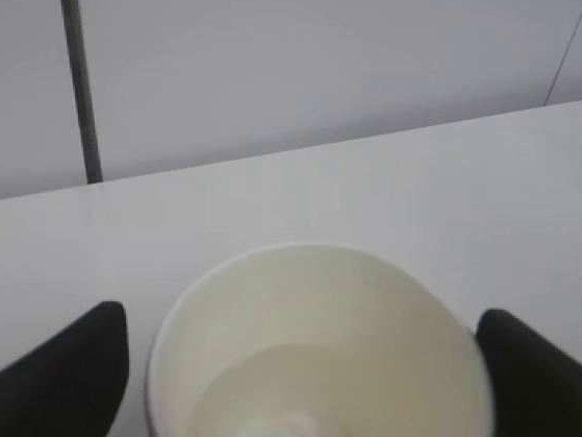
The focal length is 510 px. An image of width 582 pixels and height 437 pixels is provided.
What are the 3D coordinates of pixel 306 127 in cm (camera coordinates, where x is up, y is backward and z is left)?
(6.3, -35.5, -1.1)

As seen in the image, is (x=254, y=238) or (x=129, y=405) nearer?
(x=129, y=405)

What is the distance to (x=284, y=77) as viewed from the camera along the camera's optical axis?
32.0 cm

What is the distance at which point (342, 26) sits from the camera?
12.51 inches

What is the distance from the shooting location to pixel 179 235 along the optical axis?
0.266 metres

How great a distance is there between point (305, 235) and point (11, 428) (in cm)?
20.7

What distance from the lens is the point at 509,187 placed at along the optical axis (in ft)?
1.106

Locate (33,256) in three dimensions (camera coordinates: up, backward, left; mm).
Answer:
(-17, -243, 120)

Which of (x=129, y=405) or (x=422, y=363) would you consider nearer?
(x=422, y=363)

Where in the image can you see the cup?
[317,355]

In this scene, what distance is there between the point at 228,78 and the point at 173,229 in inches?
3.85

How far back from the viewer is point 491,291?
25.6 centimetres

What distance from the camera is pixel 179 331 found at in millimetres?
126

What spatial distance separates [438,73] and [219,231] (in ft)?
0.734

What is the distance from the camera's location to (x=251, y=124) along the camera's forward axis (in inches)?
13.02

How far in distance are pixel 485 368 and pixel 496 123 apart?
34.6cm

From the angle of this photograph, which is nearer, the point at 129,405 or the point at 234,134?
the point at 129,405

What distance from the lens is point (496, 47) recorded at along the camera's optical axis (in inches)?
15.74
